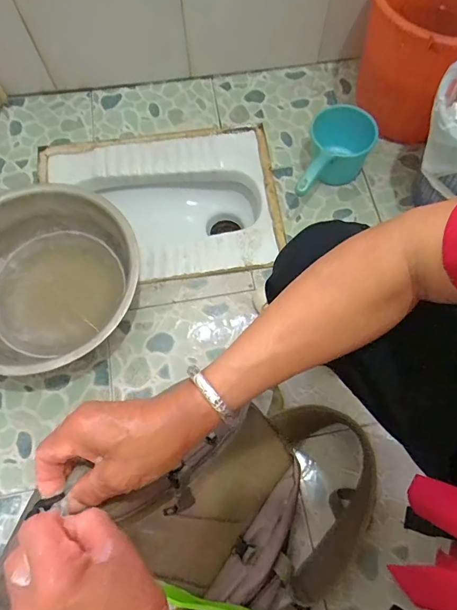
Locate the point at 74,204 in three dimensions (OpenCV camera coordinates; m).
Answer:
(-0.293, -0.190, 0.817)

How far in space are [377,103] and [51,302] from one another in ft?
2.704

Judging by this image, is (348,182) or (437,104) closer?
(437,104)

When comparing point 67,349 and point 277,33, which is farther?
point 277,33

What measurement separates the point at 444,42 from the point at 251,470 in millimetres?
776

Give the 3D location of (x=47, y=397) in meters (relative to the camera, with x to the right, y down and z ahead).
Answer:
(-0.327, 0.169, 0.769)

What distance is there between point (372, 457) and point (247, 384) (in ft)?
1.677

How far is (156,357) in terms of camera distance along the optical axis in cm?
80.2

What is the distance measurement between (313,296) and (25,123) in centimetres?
100.8

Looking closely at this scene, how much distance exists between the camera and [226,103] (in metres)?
1.038

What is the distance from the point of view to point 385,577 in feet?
2.075

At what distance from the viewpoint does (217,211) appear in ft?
3.510

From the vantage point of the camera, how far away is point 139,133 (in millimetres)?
1014

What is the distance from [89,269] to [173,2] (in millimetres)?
626

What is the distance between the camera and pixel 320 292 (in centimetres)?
29.2

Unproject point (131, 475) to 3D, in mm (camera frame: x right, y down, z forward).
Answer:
(-63, 112, 273)

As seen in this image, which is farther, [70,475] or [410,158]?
[410,158]

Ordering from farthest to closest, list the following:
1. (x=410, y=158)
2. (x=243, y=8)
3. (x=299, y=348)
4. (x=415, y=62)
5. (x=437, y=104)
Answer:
1. (x=243, y=8)
2. (x=410, y=158)
3. (x=415, y=62)
4. (x=437, y=104)
5. (x=299, y=348)

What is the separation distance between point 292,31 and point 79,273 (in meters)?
0.820

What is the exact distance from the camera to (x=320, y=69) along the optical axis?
1053mm

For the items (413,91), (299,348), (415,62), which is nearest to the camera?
(299,348)

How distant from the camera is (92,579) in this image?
0.238 m

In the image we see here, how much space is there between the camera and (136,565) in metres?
0.260
